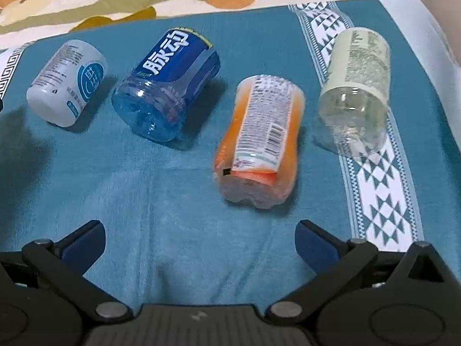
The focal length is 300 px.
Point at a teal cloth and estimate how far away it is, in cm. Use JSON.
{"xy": [134, 187], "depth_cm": 24.8}
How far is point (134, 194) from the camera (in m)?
0.246
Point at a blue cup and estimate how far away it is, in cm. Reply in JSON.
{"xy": [168, 93], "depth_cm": 21.8}
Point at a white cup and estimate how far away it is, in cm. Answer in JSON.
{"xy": [68, 89], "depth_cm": 25.2}
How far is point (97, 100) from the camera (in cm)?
30.0
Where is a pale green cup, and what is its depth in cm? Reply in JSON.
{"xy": [353, 93], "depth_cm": 19.9}
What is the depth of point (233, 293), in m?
0.198
